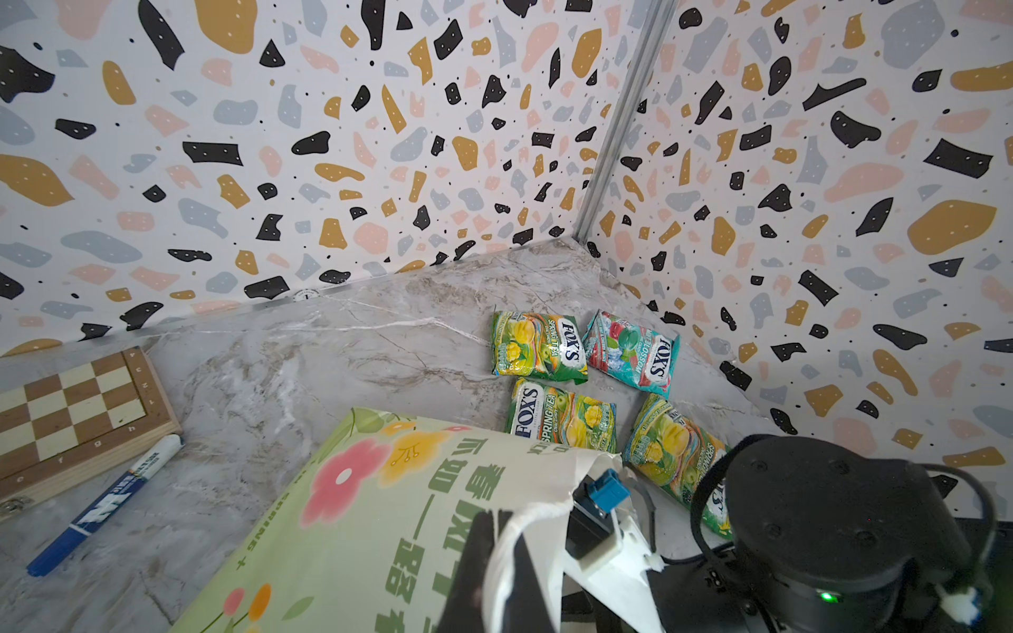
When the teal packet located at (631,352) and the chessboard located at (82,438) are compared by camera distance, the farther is the teal packet.
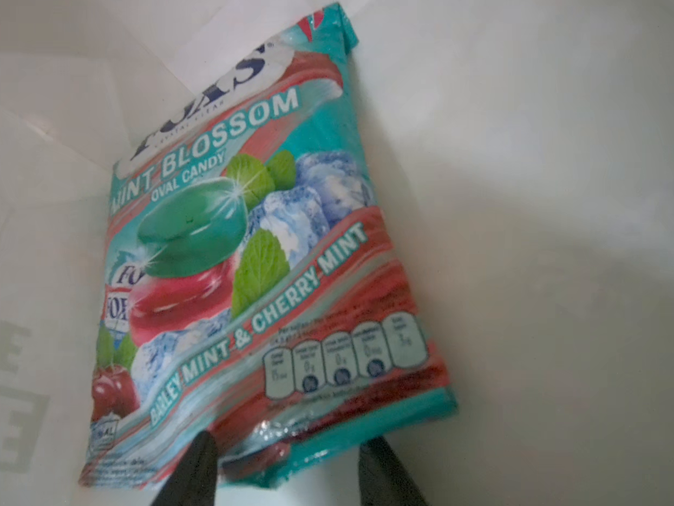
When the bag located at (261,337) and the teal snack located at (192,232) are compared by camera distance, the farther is the teal snack.
